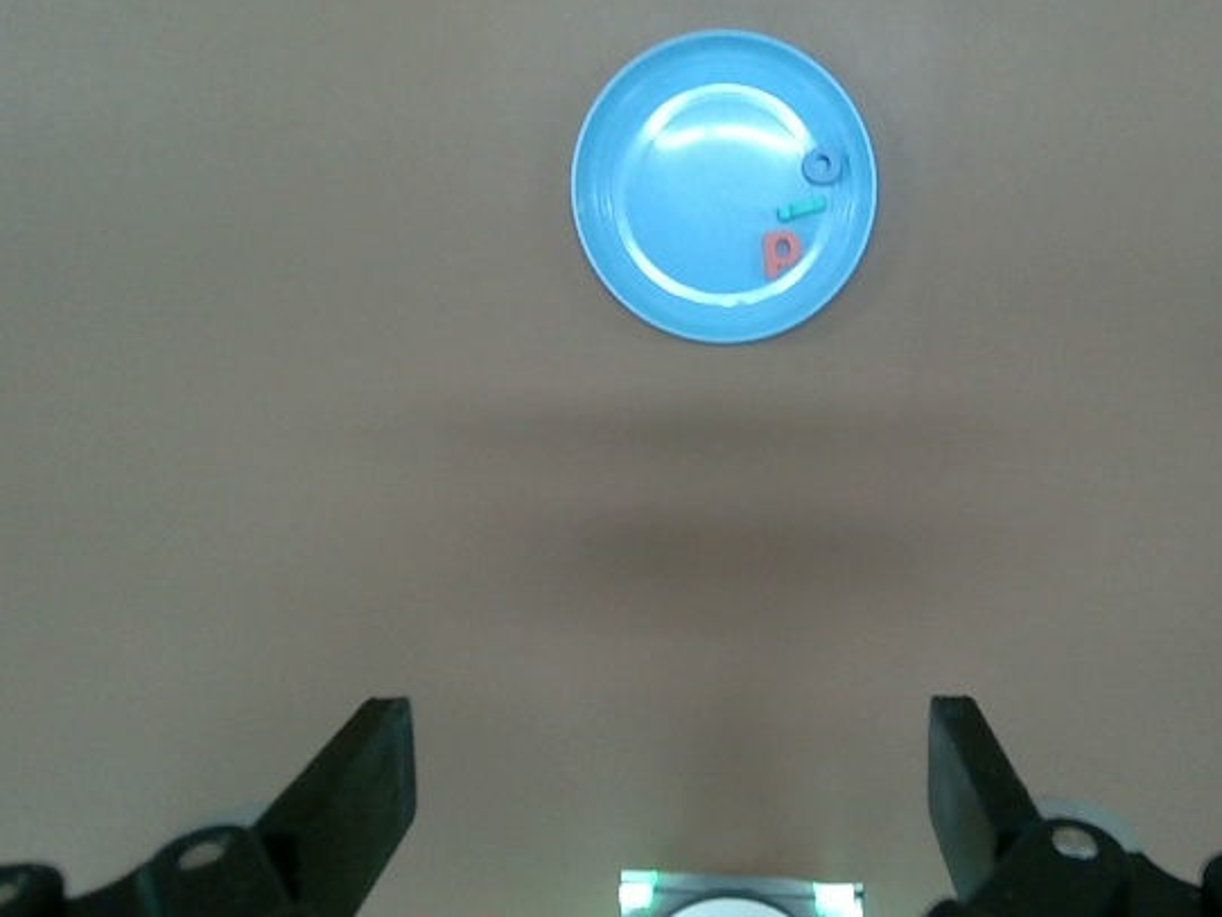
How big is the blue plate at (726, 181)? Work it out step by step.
Real size ≈ 19.8 cm
Opposite edges: (723, 32), (723, 342)
Size in pixels = 342 - 32 = 310 px
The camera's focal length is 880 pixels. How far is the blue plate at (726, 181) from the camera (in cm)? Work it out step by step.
Distance from the camera = focal length · real size / size in pixels = 880 · 19.8 / 310 = 56.2 cm
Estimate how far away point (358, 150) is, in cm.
58.7
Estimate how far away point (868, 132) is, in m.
0.580
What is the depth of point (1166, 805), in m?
0.672
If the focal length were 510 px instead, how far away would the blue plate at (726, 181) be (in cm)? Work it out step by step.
Distance from the camera = focal length · real size / size in pixels = 510 · 19.8 / 310 = 32.6 cm
